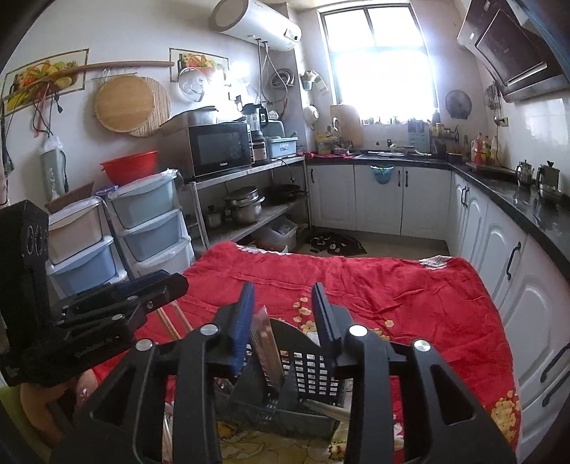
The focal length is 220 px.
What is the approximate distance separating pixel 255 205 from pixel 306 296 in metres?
0.990

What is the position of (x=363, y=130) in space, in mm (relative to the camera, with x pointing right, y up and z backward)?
(850, 1094, -2001)

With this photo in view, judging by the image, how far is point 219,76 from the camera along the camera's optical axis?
4.428ft

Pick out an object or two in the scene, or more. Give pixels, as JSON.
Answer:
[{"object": "wrapped wooden chopsticks", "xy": [265, 349]}]

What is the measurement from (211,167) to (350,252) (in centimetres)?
125.7

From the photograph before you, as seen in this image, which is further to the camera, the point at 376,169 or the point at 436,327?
the point at 376,169

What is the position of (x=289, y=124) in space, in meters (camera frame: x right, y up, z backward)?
(0.070, 1.112, -2.019)

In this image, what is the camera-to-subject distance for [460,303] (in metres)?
0.325

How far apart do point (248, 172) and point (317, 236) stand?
102.7cm

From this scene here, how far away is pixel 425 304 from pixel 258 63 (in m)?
2.292

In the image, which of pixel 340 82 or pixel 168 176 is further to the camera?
pixel 340 82

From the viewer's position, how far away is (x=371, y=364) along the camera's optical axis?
5.8cm

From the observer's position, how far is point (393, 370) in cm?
6.2

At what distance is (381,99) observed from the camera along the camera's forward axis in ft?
5.962

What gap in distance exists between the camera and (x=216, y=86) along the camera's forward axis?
1.350 meters

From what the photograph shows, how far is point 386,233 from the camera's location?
1.773 metres

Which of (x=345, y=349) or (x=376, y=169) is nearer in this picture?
(x=345, y=349)

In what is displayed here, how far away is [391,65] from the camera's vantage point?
5.184 feet
